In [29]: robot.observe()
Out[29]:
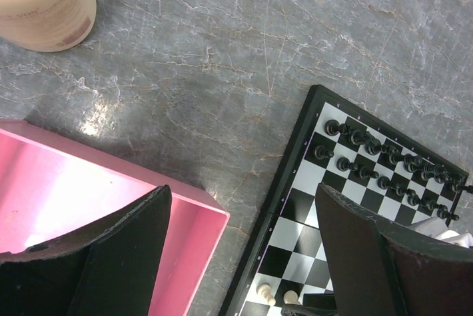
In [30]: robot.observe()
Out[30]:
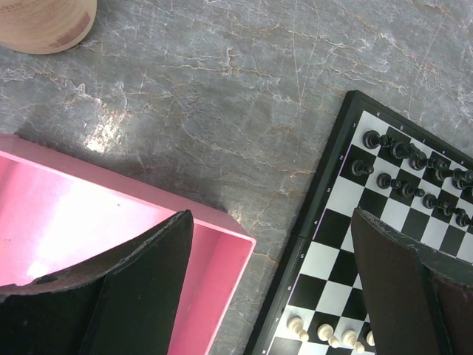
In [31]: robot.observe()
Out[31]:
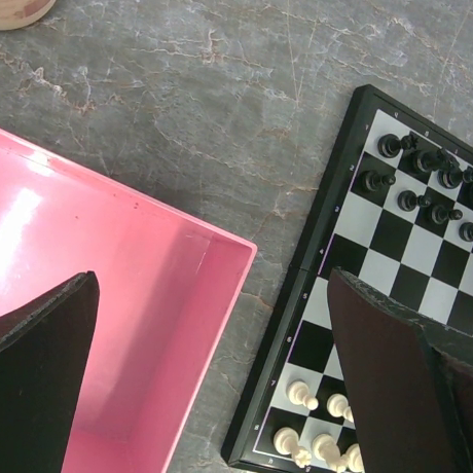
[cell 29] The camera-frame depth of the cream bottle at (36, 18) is 0.152 metres.
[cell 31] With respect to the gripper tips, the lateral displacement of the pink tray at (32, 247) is 0.107 metres left.
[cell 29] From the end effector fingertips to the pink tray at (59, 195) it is 0.177 metres.
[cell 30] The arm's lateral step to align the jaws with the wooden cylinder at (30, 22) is 0.118 metres left.
